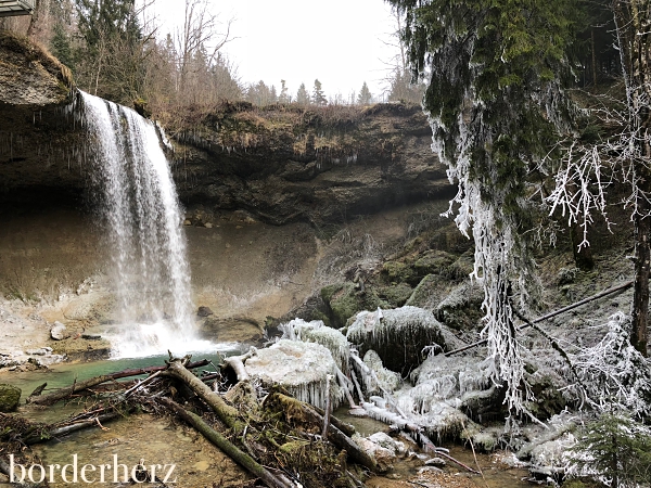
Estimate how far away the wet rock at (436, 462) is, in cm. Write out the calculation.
Endpoints: (424, 461), (445, 465)
Actual size ~ 25.3 cm
Apparent size = sqrt((445 - 424)**2 + (465 - 461)**2) = 21 px
Focal length ~ 400 px
Depth = focal length * actual size / apparent size = 400 * 25.3 / 21 = 481.9 cm
